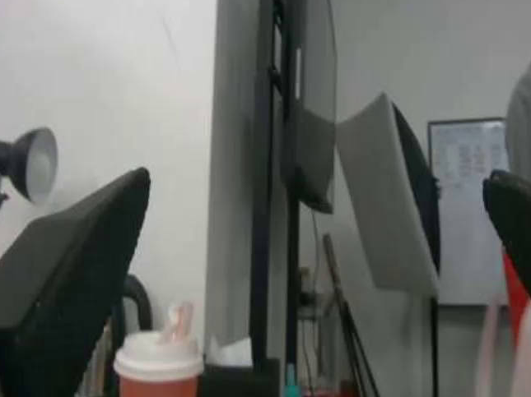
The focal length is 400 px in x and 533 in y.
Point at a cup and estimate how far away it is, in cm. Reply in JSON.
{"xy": [159, 369], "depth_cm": 37.4}
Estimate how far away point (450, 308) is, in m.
2.830
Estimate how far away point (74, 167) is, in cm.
99.3
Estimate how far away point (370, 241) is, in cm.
200.6
